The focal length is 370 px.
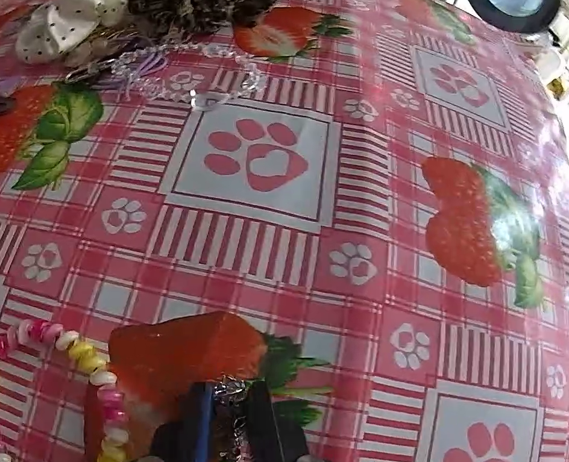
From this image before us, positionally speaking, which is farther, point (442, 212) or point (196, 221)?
point (442, 212)

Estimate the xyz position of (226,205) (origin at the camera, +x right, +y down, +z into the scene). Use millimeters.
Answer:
(-24, -11, 156)

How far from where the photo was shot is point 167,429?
0.274 feet

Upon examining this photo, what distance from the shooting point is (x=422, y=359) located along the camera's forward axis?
0.14 m

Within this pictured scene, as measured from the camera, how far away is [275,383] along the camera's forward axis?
0.408 ft

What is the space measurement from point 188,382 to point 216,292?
3.6 cm

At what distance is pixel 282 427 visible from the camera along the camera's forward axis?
8.8 centimetres

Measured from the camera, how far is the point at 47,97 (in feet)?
0.59

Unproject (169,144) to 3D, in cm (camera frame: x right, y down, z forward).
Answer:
(-5.3, -4.3, 17.0)

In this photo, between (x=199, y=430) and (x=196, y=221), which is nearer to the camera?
(x=199, y=430)

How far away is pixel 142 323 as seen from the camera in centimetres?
12.7

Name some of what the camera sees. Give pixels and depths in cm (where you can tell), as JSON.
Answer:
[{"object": "small silver charm", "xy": [231, 403], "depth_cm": 11.5}, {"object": "bead bracelet", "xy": [44, 397]}]

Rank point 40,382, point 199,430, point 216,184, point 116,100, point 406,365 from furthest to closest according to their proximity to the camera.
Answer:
point 116,100
point 216,184
point 406,365
point 40,382
point 199,430

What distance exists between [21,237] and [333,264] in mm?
137

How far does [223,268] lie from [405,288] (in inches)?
3.00

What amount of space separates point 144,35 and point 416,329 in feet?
0.73

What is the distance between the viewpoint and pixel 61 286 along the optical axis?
0.421 ft

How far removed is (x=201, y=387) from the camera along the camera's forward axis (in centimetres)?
10.5
